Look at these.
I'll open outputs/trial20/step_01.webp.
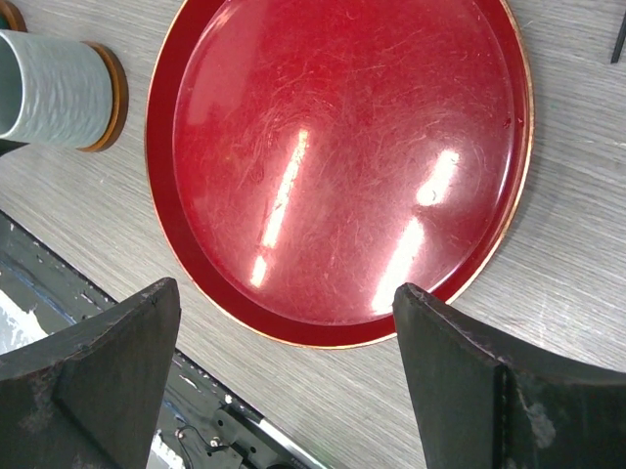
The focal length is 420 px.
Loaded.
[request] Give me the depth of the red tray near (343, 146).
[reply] 12.3 inches.
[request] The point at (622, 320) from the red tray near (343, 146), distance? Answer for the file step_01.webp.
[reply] 8.0 inches.
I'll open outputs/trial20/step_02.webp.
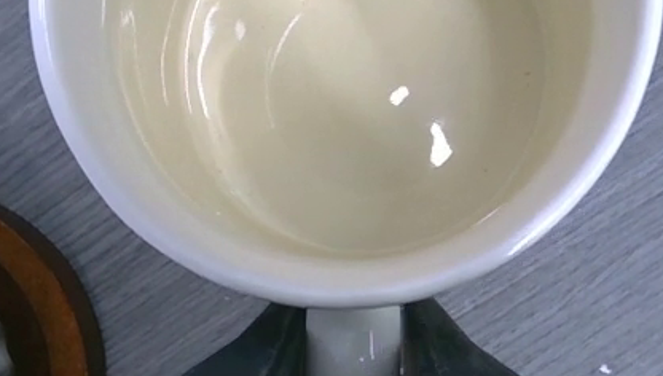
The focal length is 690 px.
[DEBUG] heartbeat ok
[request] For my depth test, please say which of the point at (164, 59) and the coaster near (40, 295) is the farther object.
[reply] The coaster near (40, 295).
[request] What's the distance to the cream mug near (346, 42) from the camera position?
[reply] 5.3 inches.
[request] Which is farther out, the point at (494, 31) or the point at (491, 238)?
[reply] The point at (494, 31).
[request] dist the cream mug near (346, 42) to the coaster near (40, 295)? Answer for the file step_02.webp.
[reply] 4.6 inches.
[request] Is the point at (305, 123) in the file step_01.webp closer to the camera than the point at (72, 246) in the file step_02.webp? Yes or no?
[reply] No.
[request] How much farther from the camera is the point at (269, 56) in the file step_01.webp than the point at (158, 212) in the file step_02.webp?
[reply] 9.0 inches.
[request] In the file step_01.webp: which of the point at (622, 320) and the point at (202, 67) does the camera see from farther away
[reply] The point at (202, 67).
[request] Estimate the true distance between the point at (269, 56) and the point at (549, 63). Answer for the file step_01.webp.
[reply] 7.6 inches.
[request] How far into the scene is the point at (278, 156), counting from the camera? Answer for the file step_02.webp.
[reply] 5.3 inches.
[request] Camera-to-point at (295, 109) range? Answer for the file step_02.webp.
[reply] 5.3 inches.
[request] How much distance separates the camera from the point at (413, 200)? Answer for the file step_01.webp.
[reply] 11.5 inches.
